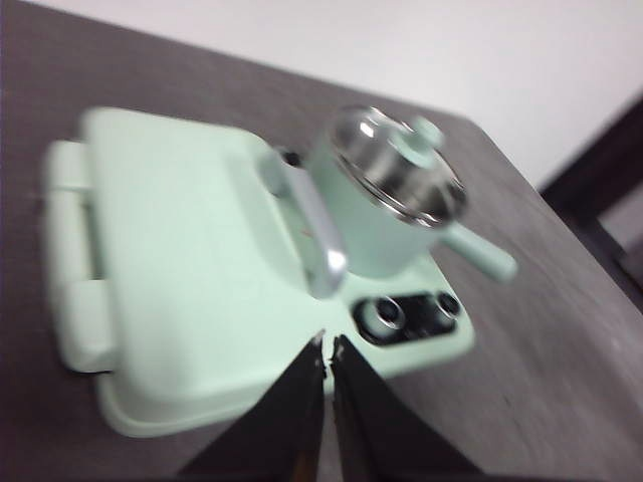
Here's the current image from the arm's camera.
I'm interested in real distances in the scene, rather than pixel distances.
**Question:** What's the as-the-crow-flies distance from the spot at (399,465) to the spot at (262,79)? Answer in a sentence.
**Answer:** Going straight from the spot at (399,465) to the spot at (262,79) covers 72.4 cm.

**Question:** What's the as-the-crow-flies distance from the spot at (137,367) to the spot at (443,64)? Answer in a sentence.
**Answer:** Going straight from the spot at (137,367) to the spot at (443,64) covers 89.3 cm.

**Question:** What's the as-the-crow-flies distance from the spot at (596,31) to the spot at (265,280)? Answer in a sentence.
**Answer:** Going straight from the spot at (596,31) to the spot at (265,280) covers 111.6 cm.

